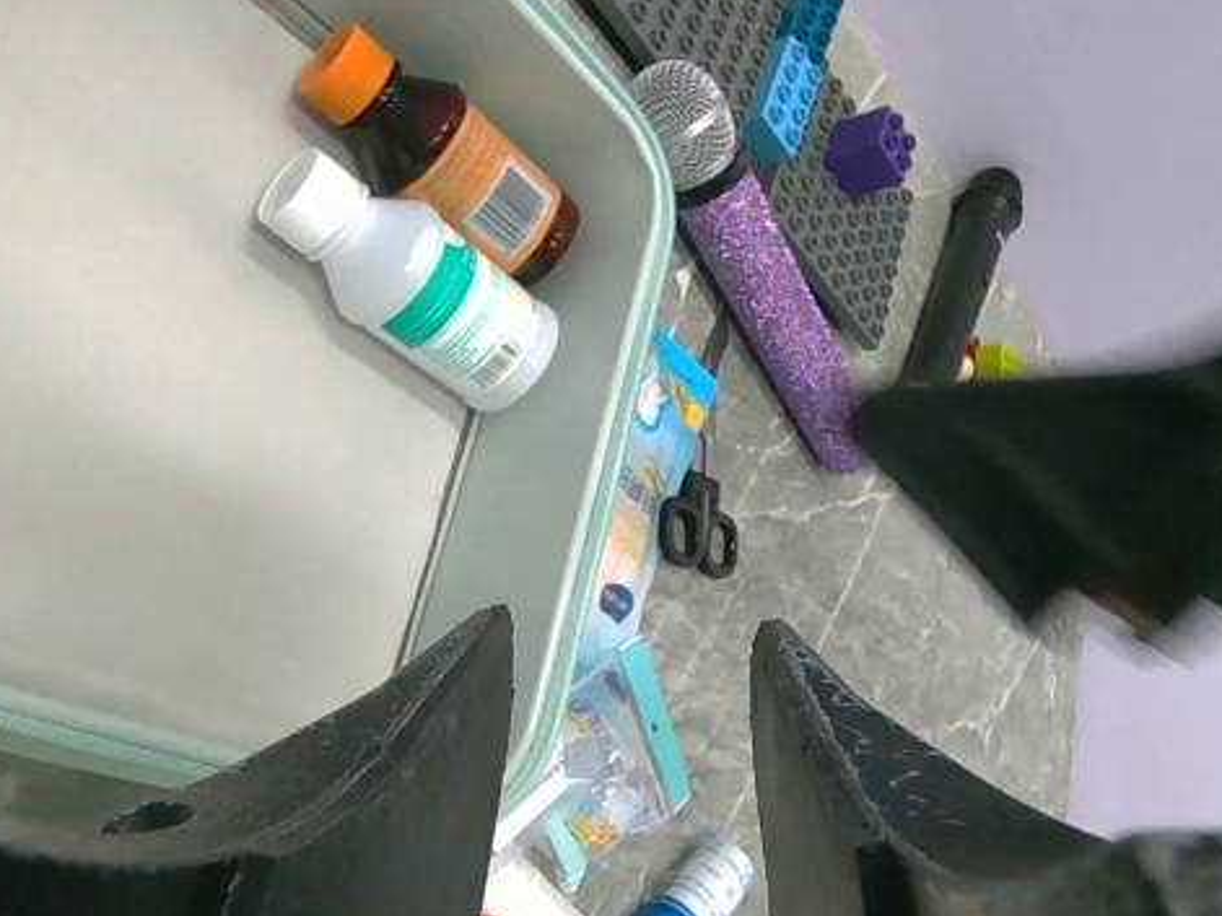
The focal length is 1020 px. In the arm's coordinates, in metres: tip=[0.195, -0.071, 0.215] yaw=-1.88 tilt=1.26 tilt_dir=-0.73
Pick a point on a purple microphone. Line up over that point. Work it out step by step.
Purple microphone: pixel (730, 224)
Spot straight below the gripper: (58, 657)
Gap right in the image ≈ 0.258 m
Gap up in the image ≈ 0.216 m
Image right, in the arm's axes = (cos(yaw), sin(yaw)) = (cos(-1.88), sin(-1.88)) = (-0.304, -0.953)
Image up, in the arm's axes = (-sin(yaw), cos(yaw)) = (0.953, -0.304)
Move = gap right × image right + gap up × image up = 0.258 × (-0.304, -0.953) + 0.216 × (0.953, -0.304) = (0.127, -0.312) m
New position = tip + move = (0.195, -0.071) + (0.127, -0.312) = (0.322, -0.383) m
Length of the move = √(0.127² + (-0.312)²) = 0.337 m
Lined up already (within 0.02 m)? 0.337 ≥ 0.02, so no
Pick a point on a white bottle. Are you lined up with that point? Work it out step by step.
White bottle: pixel (406, 278)
Spot straight below the gripper: (58, 657)
Gap right in the image ≈ 0.070 m
Gap up in the image ≈ 0.121 m
Image right, in the arm's axes = (cos(yaw), sin(yaw)) = (cos(-1.88), sin(-1.88)) = (-0.304, -0.953)
Image up, in the arm's axes = (-sin(yaw), cos(yaw)) = (0.953, -0.304)
Move = gap right × image right + gap up × image up = 0.070 × (-0.304, -0.953) + 0.121 × (0.953, -0.304) = (0.094, -0.103) m
New position = tip + move = (0.195, -0.071) + (0.094, -0.103) = (0.289, -0.174) m
Length of the move = √(0.094² + (-0.103)²) = 0.139 m
Lined up (within 0.02 m)? 0.139 ≥ 0.02, so no
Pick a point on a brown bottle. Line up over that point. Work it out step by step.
Brown bottle: pixel (429, 146)
Spot straight below the gripper: (58, 657)
Gap right in the image ≈ 0.076 m
Gap up in the image ≈ 0.169 m
Image right, in the arm's axes = (cos(yaw), sin(yaw)) = (cos(-1.88), sin(-1.88)) = (-0.304, -0.953)
Image up, in the arm's axes = (-sin(yaw), cos(yaw)) = (0.953, -0.304)
Move = gap right × image right + gap up × image up = 0.076 × (-0.304, -0.953) + 0.169 × (0.953, -0.304) = (0.138, -0.124) m
New position = tip + move = (0.195, -0.071) + (0.138, -0.124) = (0.333, -0.195) m
Length of the move = √(0.138² + (-0.124)²) = 0.186 m
Lined up already (within 0.02 m)? 0.186 ≥ 0.02, so no
